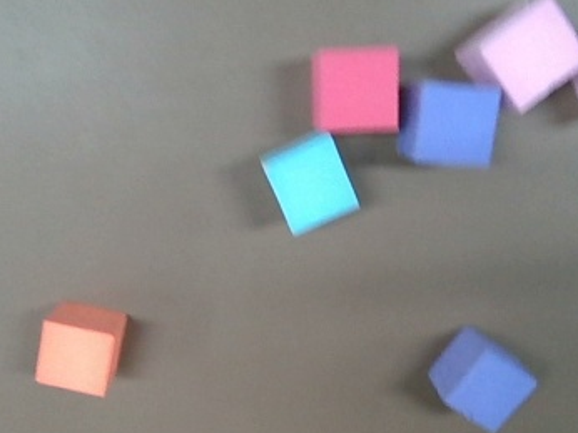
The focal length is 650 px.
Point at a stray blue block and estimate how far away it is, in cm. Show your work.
Location: (478, 376)
Endpoints: (442, 352), (517, 408)
Span in pixels = √((517 − 442)² + (408 − 352)²) = 94 px
Actual span ≈ 8.0 cm
Depth = focal length × actual span / span in pixels = 650 × 8.0 / 94 = 55.3 cm
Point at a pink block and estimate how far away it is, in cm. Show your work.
Location: (530, 50)
Endpoints: (498, 18), (550, 92)
Span in pixels = √((550 − 498)² + (92 − 18)²) = 90 px
Actual span ≈ 6.9 cm
Depth = focal length × actual span / span in pixels = 650 × 6.9 / 90 = 49.8 cm
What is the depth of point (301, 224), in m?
0.52
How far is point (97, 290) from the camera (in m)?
0.61
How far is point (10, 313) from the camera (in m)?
0.62
